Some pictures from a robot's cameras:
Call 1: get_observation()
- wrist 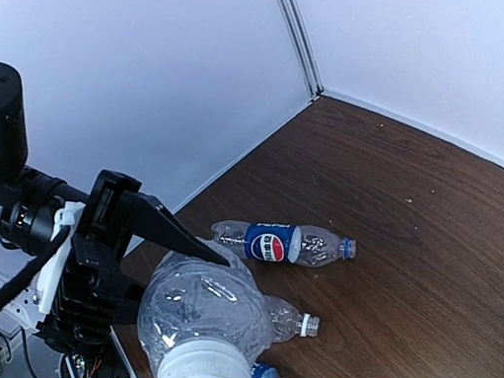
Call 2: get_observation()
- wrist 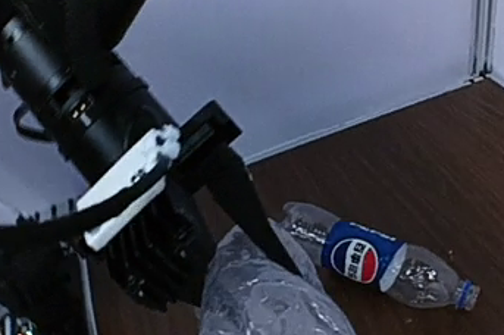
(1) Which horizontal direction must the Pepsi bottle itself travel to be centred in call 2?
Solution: left
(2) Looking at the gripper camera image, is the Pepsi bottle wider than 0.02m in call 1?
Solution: yes
